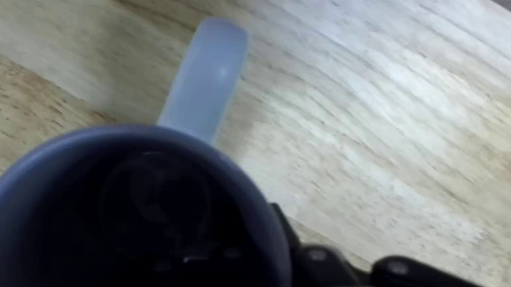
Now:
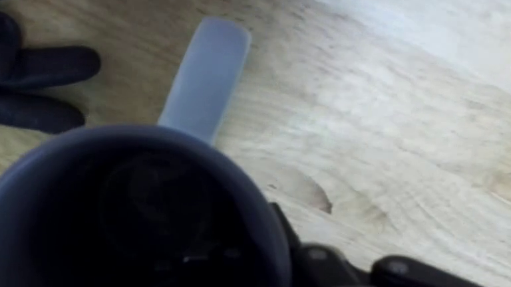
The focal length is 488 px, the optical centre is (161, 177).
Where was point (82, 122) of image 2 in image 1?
out of view
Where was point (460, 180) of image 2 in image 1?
hidden
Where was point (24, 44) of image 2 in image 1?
out of view
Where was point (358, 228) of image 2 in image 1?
out of view
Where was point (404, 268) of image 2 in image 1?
on the gripper
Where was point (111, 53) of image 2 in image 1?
out of view
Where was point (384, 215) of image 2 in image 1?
out of view
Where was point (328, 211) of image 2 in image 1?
out of view
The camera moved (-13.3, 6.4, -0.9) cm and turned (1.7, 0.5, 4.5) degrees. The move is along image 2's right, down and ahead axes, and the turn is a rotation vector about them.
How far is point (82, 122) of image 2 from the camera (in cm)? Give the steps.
In image 1: out of view, so can't triangulate
Estimated depth ≈ 27.2 cm
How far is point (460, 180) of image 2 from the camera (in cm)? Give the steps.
In image 1: hidden, so can't triangulate
Estimated depth ≈ 27.7 cm
